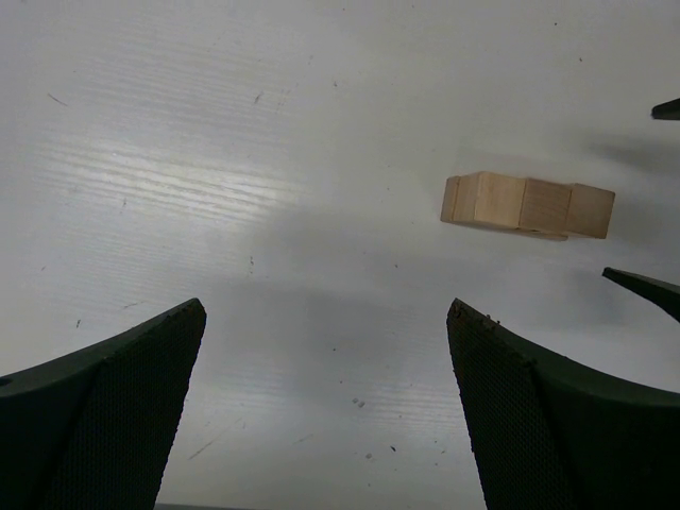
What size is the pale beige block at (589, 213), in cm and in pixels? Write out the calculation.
Actual size: about 3.0 cm
Edge pixels: (585, 236), (594, 187)
Size in the image = sqrt((594 - 585)^2 + (236 - 187)^2) = 50 px
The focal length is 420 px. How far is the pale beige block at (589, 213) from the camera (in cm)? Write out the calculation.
Depth = focal length * actual size / size in the image = 420 * 3.0 / 50 = 25.2 cm
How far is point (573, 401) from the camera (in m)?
0.069
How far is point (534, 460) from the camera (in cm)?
8.3
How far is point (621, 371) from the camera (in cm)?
31.8
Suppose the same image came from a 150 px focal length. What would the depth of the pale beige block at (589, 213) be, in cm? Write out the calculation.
Depth = focal length * actual size / size in the image = 150 * 3.0 / 50 = 9.0 cm
